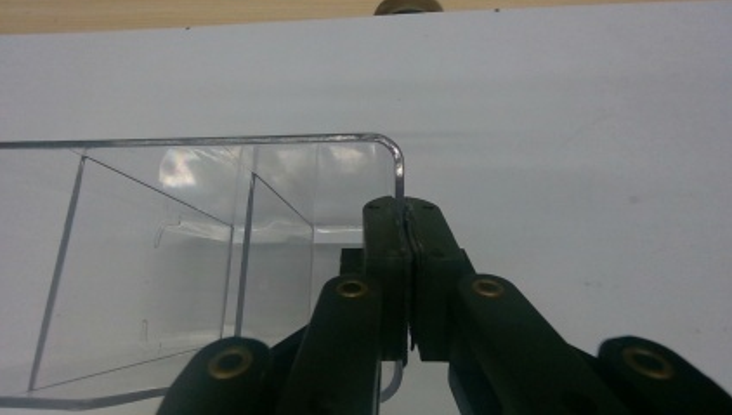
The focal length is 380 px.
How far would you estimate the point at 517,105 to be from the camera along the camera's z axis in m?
0.209

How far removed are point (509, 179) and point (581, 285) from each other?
0.063 meters

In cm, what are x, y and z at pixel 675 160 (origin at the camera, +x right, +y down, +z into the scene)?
(16.1, -2.4, 19.4)

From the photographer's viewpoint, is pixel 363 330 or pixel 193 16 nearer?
pixel 363 330

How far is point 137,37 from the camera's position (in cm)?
24.9

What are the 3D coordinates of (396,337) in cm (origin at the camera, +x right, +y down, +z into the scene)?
(0.6, 2.7, 7.8)

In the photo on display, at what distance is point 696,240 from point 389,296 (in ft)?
0.624

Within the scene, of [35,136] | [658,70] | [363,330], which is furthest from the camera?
[35,136]

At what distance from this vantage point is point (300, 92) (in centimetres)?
22.5

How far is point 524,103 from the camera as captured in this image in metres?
0.209

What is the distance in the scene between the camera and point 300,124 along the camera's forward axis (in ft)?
0.722

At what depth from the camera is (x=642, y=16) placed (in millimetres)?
214

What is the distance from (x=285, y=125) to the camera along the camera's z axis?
221 millimetres

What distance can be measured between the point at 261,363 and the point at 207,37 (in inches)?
9.64

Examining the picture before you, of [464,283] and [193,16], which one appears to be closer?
[464,283]

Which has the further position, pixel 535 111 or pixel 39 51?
pixel 39 51

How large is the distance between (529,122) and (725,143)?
0.098 meters

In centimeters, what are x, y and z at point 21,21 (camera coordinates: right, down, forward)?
(-25.7, -13.8, 27.9)

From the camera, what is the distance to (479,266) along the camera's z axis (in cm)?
19.2

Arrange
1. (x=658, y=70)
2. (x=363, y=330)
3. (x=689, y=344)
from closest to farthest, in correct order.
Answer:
(x=363, y=330)
(x=689, y=344)
(x=658, y=70)

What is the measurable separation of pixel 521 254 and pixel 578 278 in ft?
0.096

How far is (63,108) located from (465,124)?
253mm

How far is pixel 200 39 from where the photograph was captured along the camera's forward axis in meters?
0.243
